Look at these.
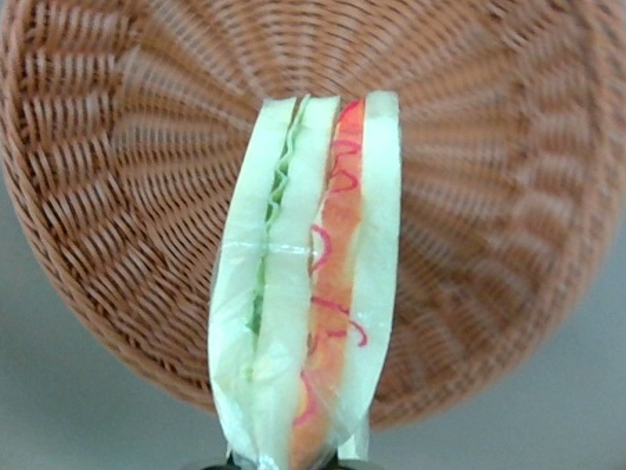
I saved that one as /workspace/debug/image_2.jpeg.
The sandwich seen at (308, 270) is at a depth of 148 mm.
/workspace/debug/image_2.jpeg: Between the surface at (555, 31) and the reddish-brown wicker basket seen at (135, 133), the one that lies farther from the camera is the reddish-brown wicker basket seen at (135, 133).
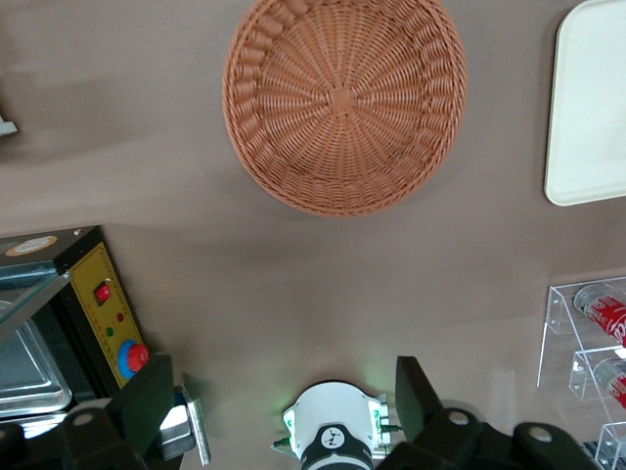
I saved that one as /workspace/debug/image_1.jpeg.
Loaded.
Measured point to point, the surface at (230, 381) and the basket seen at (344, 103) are 527 mm apart.
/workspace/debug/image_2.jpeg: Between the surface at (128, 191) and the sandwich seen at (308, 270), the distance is 197 mm.
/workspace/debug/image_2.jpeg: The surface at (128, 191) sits 312 mm from the camera.
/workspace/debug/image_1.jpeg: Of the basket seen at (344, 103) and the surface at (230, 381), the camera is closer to the basket seen at (344, 103).
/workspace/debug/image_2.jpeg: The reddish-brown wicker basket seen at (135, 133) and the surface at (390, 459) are 251 mm apart.
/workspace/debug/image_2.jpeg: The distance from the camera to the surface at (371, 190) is 159 mm.
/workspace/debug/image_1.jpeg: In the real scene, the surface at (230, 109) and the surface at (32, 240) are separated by 349 mm, point to point.
